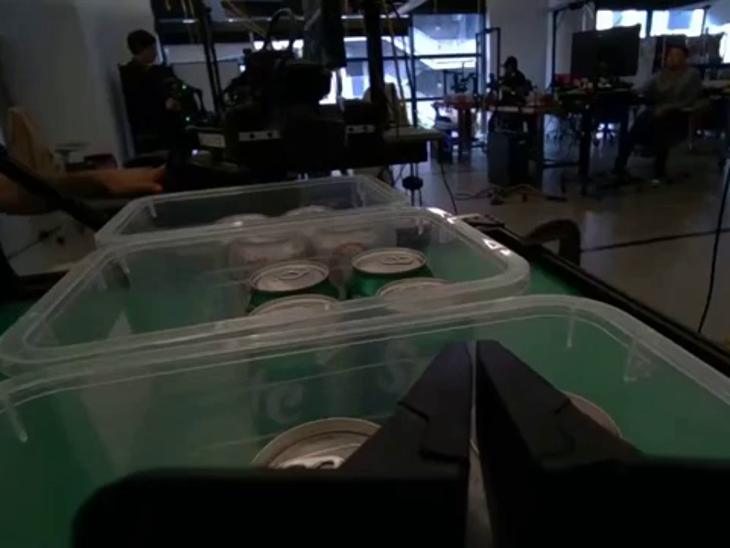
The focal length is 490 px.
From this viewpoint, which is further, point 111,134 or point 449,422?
point 111,134

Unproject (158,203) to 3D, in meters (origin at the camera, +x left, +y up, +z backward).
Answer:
(0.202, 0.070, -0.511)

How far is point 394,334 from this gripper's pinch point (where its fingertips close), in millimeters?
131

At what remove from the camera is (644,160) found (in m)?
4.856

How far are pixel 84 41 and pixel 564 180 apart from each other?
444.2 cm

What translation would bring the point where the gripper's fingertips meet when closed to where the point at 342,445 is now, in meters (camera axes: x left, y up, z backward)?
(0.030, -0.055, -0.108)

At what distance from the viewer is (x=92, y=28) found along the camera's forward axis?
4224mm

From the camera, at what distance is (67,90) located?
14.200 ft

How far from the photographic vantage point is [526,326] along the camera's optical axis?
233 millimetres

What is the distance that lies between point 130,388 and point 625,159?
209.94 inches

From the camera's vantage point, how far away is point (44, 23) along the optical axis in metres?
4.180

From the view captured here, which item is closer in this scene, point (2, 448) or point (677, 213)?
point (2, 448)

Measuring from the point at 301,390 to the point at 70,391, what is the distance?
0.093 metres

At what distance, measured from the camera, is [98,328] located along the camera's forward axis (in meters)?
0.315

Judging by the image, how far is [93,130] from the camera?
441.7 centimetres

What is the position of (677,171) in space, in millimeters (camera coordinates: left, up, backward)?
(-3185, 1047, -4776)

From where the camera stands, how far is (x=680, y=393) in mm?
185

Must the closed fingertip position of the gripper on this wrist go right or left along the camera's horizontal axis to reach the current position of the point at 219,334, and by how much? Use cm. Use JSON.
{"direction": "left", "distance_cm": 8.8}

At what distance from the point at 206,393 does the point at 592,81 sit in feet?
17.233

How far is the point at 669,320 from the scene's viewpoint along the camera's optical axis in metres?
0.462

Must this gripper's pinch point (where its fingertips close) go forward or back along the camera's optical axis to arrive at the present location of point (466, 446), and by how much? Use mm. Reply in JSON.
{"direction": "back", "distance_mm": 47}

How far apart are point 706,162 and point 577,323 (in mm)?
5739

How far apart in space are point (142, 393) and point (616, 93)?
17.360ft

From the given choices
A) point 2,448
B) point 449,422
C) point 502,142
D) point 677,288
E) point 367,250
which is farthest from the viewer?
point 502,142

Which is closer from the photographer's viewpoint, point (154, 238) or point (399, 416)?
point (399, 416)

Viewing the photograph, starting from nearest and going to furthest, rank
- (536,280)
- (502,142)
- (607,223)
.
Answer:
(536,280) → (607,223) → (502,142)

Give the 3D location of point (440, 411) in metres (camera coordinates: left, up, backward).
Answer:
(-0.011, -0.020, -0.071)
